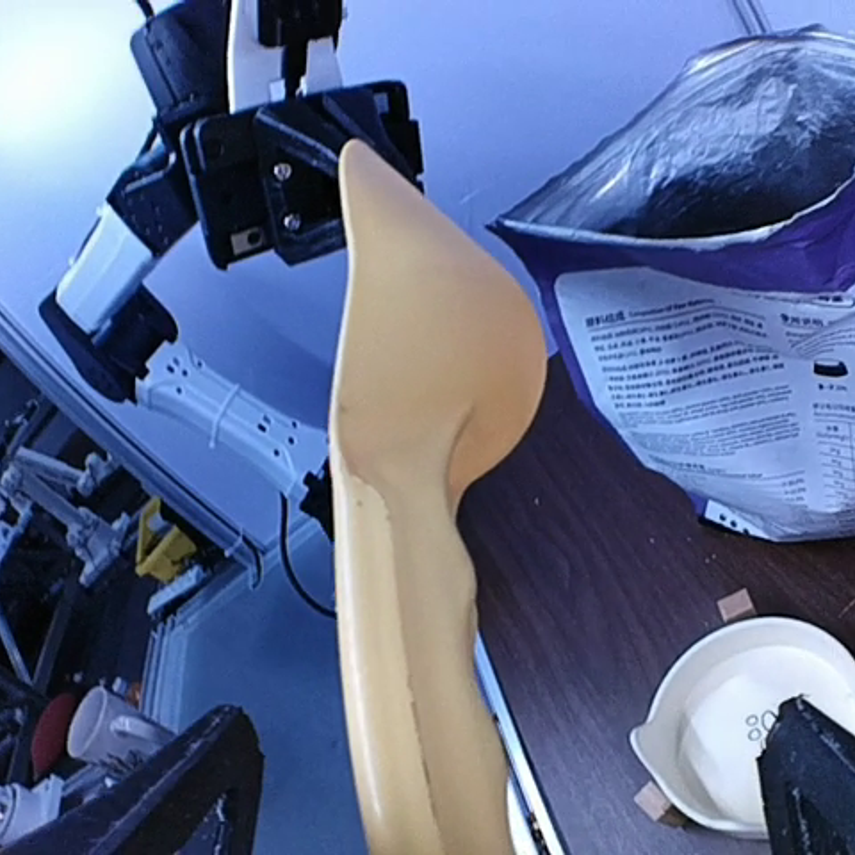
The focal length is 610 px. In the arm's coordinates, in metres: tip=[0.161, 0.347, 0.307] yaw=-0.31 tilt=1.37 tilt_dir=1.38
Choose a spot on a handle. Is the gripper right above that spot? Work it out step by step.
Handle: pixel (430, 765)
Spot straight below the gripper: (510, 747)
Error right in the picture ~ -0.006 m
Error up in the picture ~ -0.007 m
Picture right, in the arm's axes = (cos(yaw), sin(yaw)) = (cos(-0.31), sin(-0.31)) = (0.952, -0.305)
Picture up, in the arm's axes = (-sin(yaw), cos(yaw)) = (0.305, 0.952)
Move = error right * picture right + error up * picture up = -0.006 * (0.952, -0.305) + (-0.007) * (0.305, 0.952) = (-0.008, -0.005) m
Goal = tip + move = (0.161, 0.347) + (-0.008, -0.005) = (0.153, 0.342) m
Length of the move = sqrt((-0.008)**2 + (-0.005)**2) = 0.009 m
Lined up (within 0.02 m)? 0.009 < 0.02, so yes
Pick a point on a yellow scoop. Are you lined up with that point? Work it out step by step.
Yellow scoop: pixel (442, 351)
Spot straight below the gripper: (510, 747)
Error right in the picture ~ 0.009 m (measured in the arm's xy plane; from this camera angle, the point appears left of the landing spot)
Error up in the picture ~ 0.063 m
Picture right, in the arm's axes = (cos(yaw), sin(yaw)) = (cos(-0.31), sin(-0.31)) = (0.952, -0.305)
Picture up, in the arm's axes = (-sin(yaw), cos(yaw)) = (0.305, 0.952)
Move = error right * picture right + error up * picture up = 0.009 * (0.952, -0.305) + 0.063 * (0.305, 0.952) = (0.028, 0.057) m
Goal = tip + move = (0.161, 0.347) + (0.028, 0.057) = (0.189, 0.404) m
Length of the move = sqrt(0.028**2 + 0.057**2) = 0.064 m
Lined up (within 0.02 m)? 0.064 >= 0.02, so no
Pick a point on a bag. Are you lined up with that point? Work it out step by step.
Bag: pixel (782, 268)
Spot straight below the gripper: (510, 747)
Error right in the picture ~ 0.096 m
Error up in the picture ~ 0.143 m
Picture right, in the arm's axes = (cos(yaw), sin(yaw)) = (cos(-0.31), sin(-0.31)) = (0.952, -0.305)
Picture up, in the arm's axes = (-sin(yaw), cos(yaw)) = (0.305, 0.952)
Move = error right * picture right + error up * picture up = 0.096 * (0.952, -0.305) + 0.143 * (0.305, 0.952) = (0.135, 0.107) m
Goal = tip + move = (0.161, 0.347) + (0.135, 0.107) = (0.296, 0.454) m
Length of the move = sqrt(0.135**2 + 0.107**2) = 0.172 m
Lined up (within 0.02 m)? 0.172 >= 0.02, so no
